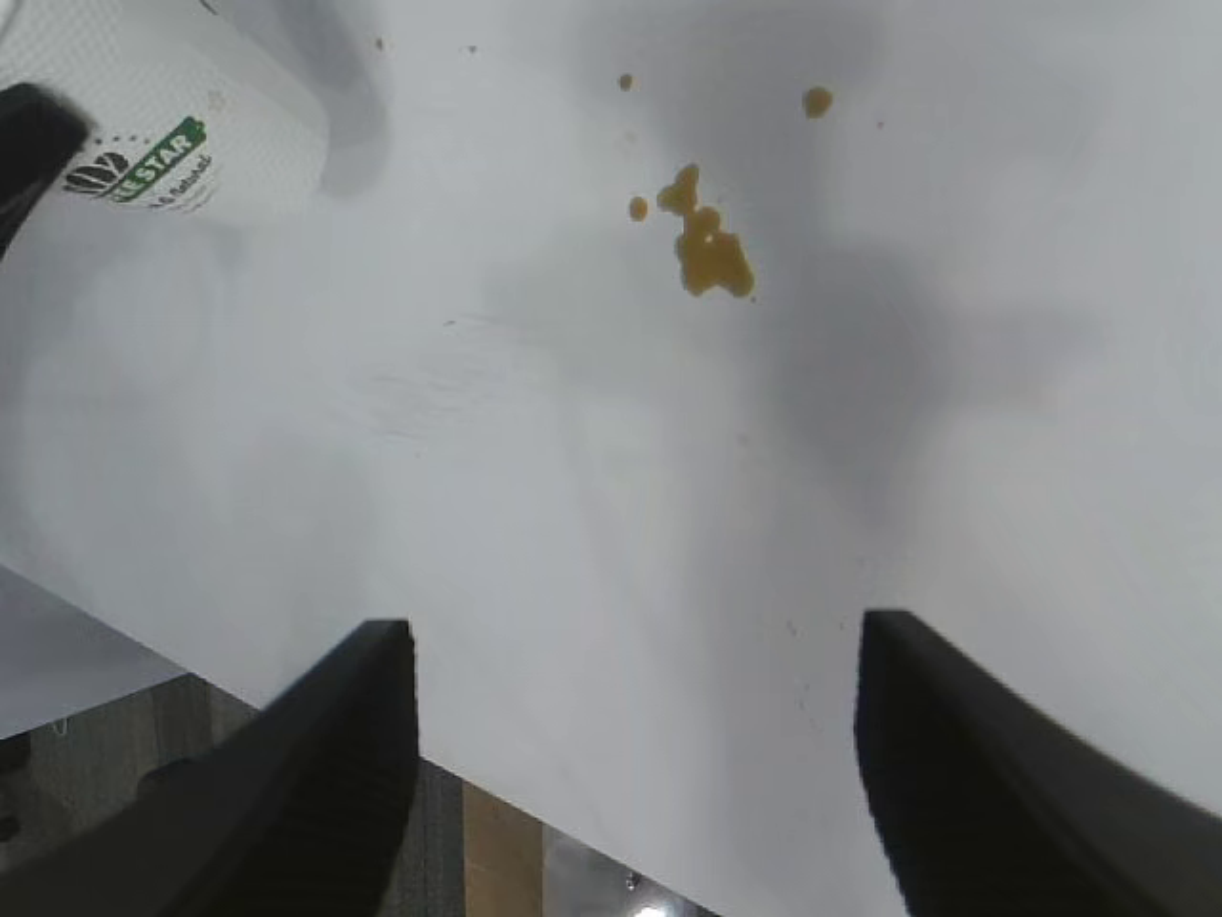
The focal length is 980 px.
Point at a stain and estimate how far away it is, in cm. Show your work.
Position in the image: (711, 253)
Edges: (676, 174), (721, 288)
Size in pixels = sqrt((721 - 676)^2 + (288 - 174)^2) = 123 px
Actual size ≈ 4.4 cm
Distance = focal length * actual size / size in pixels = 980 * 4.4 / 123 = 35.1 cm
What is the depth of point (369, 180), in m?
0.43
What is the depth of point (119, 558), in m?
0.57
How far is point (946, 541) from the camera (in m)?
0.30
